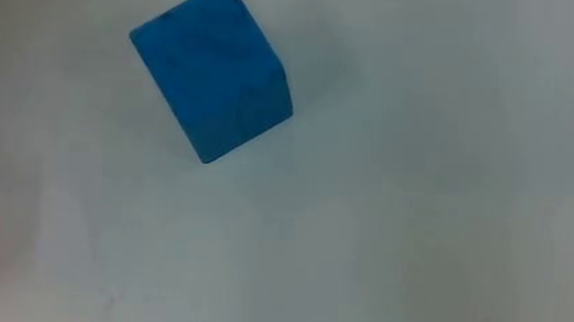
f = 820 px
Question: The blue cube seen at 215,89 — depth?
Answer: ~34.6 centimetres

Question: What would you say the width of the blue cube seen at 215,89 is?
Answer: ~5.0 centimetres

